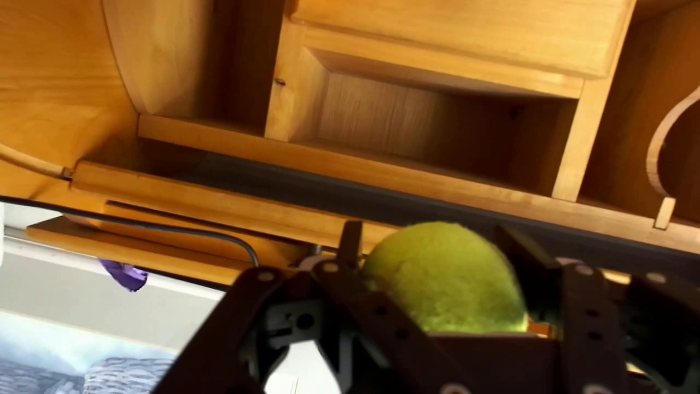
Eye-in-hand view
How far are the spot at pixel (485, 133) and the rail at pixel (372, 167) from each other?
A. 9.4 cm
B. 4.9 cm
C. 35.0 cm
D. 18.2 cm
D.
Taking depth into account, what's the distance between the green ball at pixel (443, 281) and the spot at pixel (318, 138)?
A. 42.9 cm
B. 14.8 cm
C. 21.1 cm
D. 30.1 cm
D.
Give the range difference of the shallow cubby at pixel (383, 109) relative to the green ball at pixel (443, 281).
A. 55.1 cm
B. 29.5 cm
B.
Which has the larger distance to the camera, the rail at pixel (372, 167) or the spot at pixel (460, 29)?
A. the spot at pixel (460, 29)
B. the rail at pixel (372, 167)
B.
